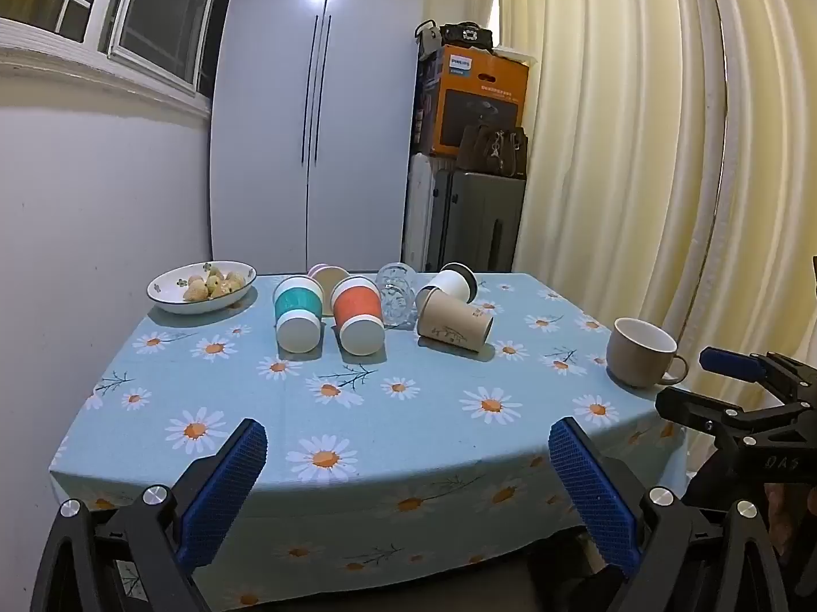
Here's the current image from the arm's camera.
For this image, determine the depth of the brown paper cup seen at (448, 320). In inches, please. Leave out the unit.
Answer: 17.8
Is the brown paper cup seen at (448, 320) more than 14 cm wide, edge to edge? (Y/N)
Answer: N.
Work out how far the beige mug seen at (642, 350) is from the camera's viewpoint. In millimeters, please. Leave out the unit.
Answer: 378
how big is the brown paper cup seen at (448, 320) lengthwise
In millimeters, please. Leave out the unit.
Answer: 92
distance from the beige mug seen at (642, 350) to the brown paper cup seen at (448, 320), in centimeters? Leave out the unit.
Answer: 25.9
